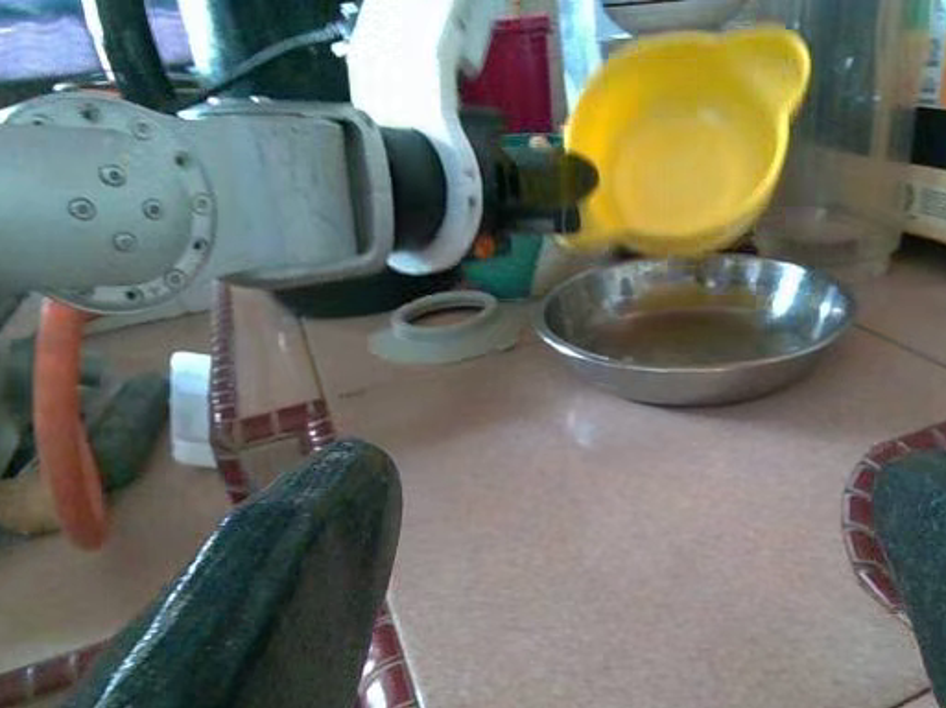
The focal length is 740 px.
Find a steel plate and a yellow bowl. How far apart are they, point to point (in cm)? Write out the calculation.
Steel plate: at (701, 332), depth ~ 41.1 cm
Yellow bowl: at (685, 141), depth ~ 40.7 cm
Offset across the image ~ 10.6 cm
Depth offset = 41.1 - 40.7 = 0.4 cm
Straight-line distance = sqrt(offset across the image**2 + depth offset**2) = sqrt(10.6**2 + 0.4**2) = 10.6 cm
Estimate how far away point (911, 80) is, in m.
0.413
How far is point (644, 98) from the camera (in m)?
0.412
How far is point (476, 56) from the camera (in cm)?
29.8
